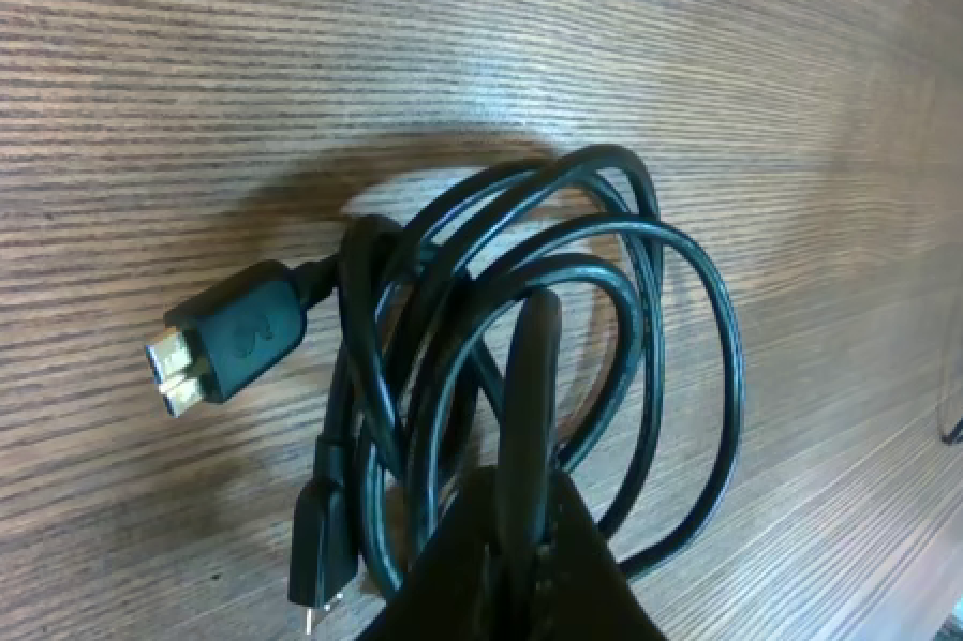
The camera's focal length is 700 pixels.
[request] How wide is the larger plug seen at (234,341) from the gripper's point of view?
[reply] My estimate is 1.6 cm.
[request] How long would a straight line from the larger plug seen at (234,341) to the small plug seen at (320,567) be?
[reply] Close to 4.6 cm.
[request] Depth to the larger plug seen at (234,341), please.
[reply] I'd estimate 11.0 cm.
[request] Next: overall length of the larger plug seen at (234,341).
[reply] I make the larger plug seen at (234,341) about 2.6 cm.
